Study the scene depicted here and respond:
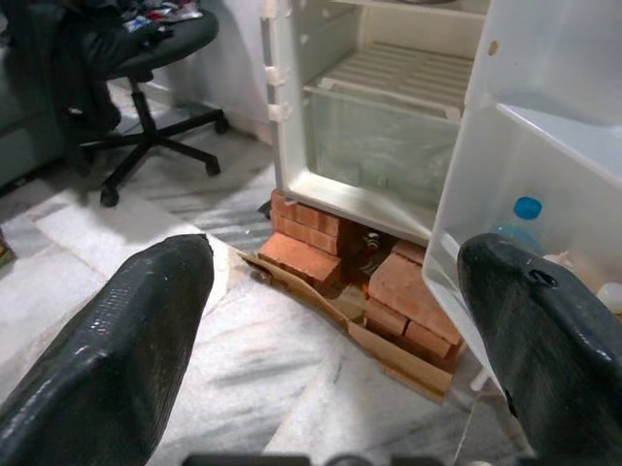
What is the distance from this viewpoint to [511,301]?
7.6cm

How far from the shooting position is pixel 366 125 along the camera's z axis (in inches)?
32.70

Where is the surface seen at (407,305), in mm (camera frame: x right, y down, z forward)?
(188, 144, 779)

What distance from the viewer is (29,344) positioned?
932 millimetres

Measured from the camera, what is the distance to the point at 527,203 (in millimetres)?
476

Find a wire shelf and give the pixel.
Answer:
[408, 72]

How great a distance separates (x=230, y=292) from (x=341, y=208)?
36.8 centimetres

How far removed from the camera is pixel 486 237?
0.091m

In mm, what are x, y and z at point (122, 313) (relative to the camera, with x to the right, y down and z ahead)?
(-30, 13, 62)

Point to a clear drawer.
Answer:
[389,135]

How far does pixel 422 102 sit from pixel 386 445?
648 millimetres

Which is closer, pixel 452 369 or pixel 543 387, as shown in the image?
pixel 543 387

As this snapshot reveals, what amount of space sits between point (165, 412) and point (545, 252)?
0.515m

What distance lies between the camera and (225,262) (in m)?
1.087

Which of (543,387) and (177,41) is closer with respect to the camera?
(543,387)

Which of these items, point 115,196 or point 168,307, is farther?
point 115,196

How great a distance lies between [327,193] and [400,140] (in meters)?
0.206

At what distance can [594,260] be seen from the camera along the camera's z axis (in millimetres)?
426

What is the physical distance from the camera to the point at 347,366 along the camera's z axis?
0.860 meters
